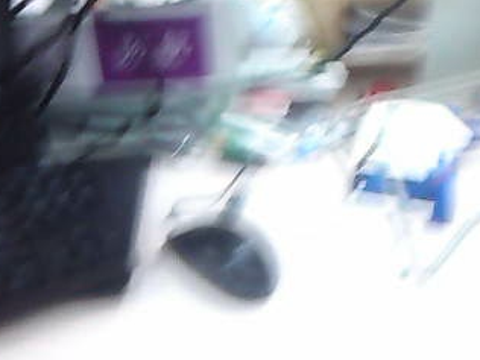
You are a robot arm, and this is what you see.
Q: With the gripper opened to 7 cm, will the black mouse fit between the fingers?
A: yes
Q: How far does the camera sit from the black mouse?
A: roughly 54.0 cm
